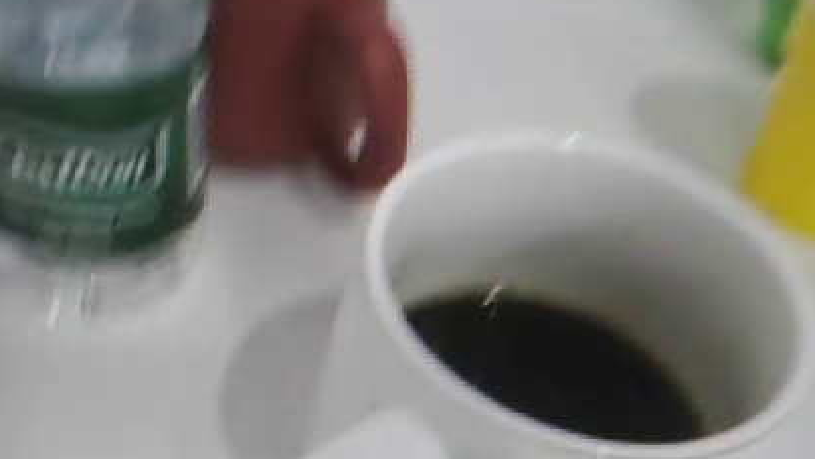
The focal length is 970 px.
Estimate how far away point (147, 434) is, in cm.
23.7
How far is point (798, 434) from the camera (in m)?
0.268
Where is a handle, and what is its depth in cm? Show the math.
Location: (357, 66)
Opposite edges: (350, 8), (367, 189)
Size in pixels = √((367 − 350)² + (189 − 8)²) = 182 px
Actual size ≈ 4.9 cm
Distance = focal length × actual size / size in pixels = 970 × 4.9 / 182 = 26.1 cm
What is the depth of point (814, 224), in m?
0.325
